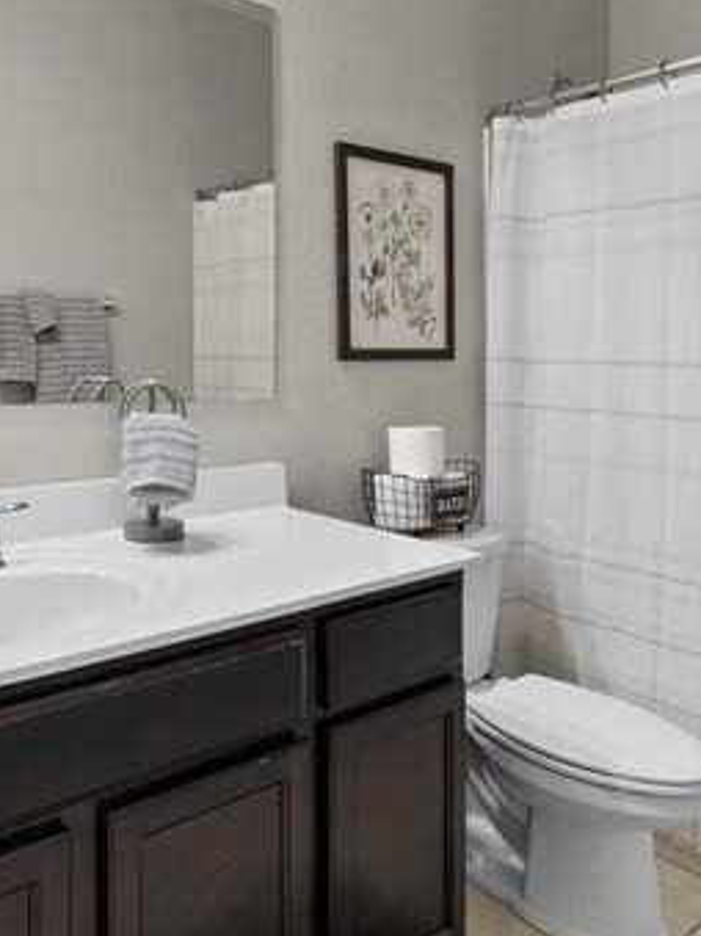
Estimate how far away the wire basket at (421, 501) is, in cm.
196.7
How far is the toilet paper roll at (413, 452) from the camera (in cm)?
197.3
